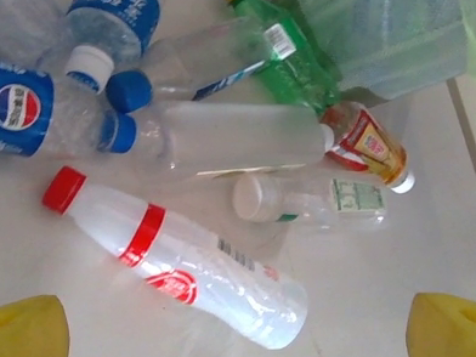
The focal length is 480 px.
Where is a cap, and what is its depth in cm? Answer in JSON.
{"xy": [67, 183], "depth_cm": 30.8}
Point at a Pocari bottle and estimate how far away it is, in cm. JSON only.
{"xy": [113, 15], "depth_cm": 33.4}
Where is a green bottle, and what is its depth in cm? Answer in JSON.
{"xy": [296, 80], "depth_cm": 46.5}
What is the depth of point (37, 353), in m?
0.083
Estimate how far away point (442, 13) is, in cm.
40.2
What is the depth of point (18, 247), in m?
0.303
